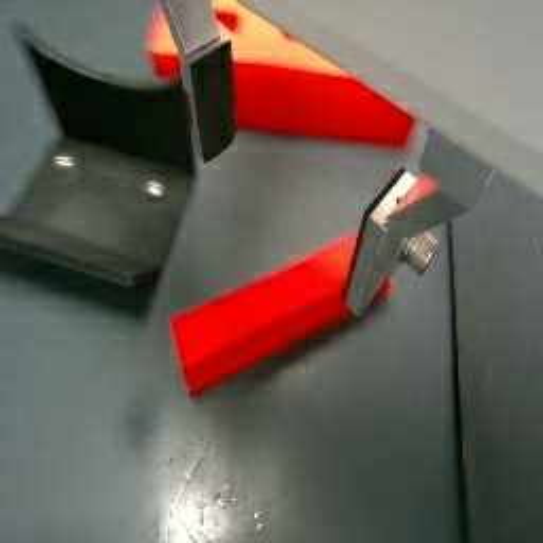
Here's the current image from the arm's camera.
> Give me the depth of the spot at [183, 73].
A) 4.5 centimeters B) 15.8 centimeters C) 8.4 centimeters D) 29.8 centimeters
B
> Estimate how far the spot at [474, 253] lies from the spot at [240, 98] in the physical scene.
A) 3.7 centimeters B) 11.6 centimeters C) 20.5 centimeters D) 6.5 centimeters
C
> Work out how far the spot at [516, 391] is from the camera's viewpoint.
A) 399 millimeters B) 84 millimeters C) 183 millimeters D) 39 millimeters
C
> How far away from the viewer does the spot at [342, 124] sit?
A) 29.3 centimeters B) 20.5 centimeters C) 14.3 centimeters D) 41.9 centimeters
A
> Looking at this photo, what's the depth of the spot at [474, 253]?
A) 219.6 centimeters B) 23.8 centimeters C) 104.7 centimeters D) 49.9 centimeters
B
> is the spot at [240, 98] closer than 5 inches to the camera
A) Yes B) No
B
